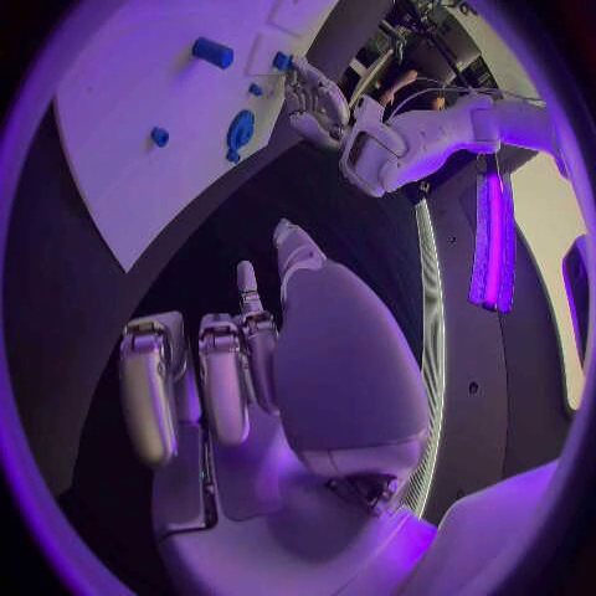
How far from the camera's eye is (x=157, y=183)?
145mm

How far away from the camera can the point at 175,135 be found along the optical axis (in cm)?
12.7

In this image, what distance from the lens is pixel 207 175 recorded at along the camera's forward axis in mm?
240

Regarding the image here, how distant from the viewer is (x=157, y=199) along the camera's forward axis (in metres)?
0.161

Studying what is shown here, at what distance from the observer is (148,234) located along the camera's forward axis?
17.8 centimetres

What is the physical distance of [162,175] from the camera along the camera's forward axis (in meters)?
0.146

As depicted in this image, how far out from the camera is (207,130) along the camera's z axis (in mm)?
168

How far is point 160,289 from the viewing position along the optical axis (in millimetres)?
274
